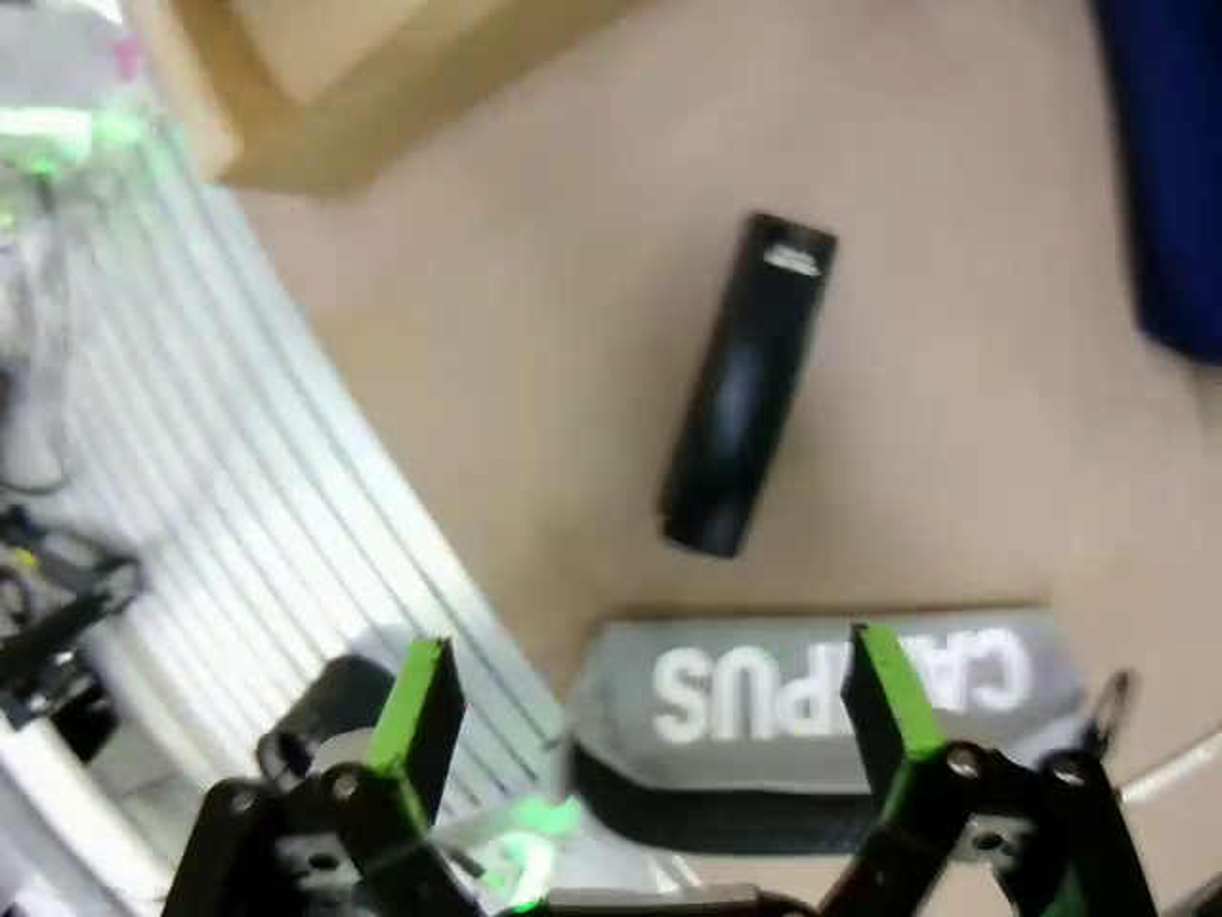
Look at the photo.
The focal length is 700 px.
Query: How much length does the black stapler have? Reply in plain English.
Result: About 11.0 centimeters, I think.
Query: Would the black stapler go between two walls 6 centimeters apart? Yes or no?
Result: Yes.
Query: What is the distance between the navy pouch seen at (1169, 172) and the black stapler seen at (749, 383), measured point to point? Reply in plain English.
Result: approx 19.2 centimeters
